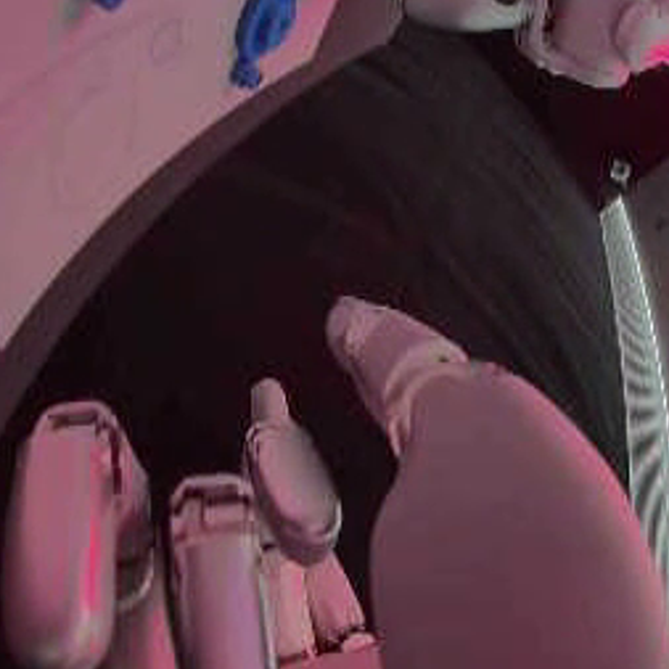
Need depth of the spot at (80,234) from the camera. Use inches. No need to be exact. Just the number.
8
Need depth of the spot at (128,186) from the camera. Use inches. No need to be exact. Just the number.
9
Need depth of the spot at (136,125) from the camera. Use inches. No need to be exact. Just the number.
8
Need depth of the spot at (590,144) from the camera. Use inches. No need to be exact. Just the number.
95
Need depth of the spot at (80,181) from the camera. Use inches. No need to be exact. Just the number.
7
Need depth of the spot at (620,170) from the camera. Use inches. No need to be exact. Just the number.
95
